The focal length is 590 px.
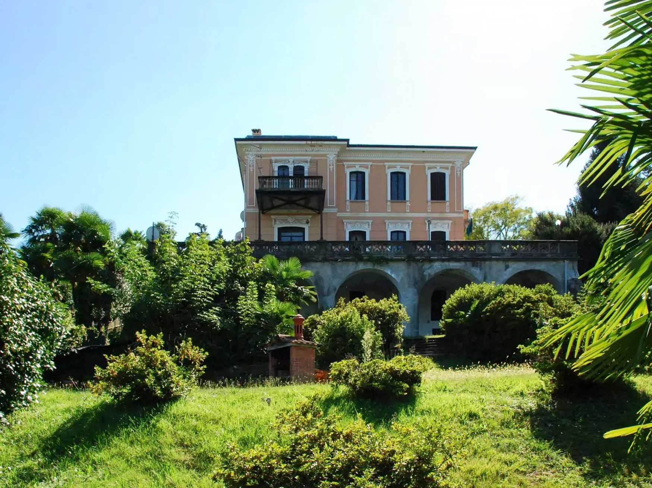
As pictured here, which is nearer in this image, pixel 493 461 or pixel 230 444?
pixel 230 444

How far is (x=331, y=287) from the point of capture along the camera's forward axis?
26.2 m

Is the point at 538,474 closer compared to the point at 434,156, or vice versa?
the point at 538,474

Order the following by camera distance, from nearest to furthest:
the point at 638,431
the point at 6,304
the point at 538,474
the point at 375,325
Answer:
1. the point at 638,431
2. the point at 538,474
3. the point at 6,304
4. the point at 375,325

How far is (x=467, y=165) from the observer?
3412cm

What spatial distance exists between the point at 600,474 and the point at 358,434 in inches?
159

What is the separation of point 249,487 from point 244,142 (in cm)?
2774

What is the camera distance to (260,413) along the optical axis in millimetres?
9953

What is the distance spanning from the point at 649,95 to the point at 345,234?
30.6 m

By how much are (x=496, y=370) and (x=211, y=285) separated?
8312mm

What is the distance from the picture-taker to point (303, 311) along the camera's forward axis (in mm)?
26344

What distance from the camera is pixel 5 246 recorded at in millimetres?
10953

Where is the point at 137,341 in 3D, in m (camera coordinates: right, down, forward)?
(-4.39, 2.26, 13.66)

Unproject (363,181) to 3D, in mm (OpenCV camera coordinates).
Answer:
(2150, -3566, 33562)

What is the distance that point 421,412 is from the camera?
33.2 ft

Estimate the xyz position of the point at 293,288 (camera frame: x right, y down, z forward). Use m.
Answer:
(-1.09, 1.50, 19.61)

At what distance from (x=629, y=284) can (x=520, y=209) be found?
153 ft

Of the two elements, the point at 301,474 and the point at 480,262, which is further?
the point at 480,262

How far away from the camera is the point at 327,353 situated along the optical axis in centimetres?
1636

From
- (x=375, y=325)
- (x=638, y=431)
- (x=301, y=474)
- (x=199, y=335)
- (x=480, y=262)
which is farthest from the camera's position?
(x=480, y=262)

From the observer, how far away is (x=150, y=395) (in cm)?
1032

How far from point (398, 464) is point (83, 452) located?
5.47 meters

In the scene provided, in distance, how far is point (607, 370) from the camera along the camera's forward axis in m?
2.65
